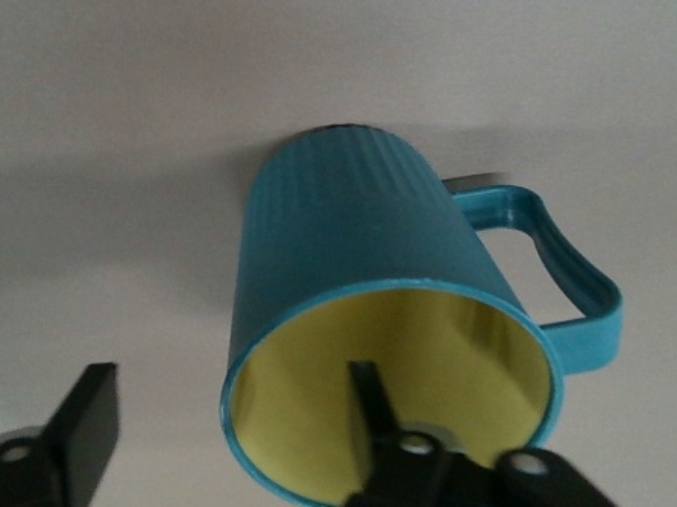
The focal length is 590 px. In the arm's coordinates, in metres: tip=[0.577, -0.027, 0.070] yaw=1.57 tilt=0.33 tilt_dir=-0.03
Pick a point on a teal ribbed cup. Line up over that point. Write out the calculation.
Teal ribbed cup: pixel (368, 263)
Going straight down, the gripper lands at: (232, 386)
Gap right in the image ≈ 0.033 m
Gap up in the image ≈ 0.049 m
Image right, in the arm's axes = (cos(yaw), sin(yaw)) = (cos(1.57), sin(1.57)) = (0.001, 1.000)
Image up, in the arm's axes = (-sin(yaw), cos(yaw)) = (-1.000, 0.001)
Move = gap right × image right + gap up × image up = 0.033 × (0.001, 1.000) + 0.049 × (-1.000, 0.001) = (-0.049, 0.033) m
New position = tip + move = (0.577, -0.027) + (-0.049, 0.033) = (0.528, 0.006) m
Distance to move = √((-0.049)² + 0.033²) = 0.059 m
Lined up already (within 0.02 m)? 0.059 ≥ 0.02, so no
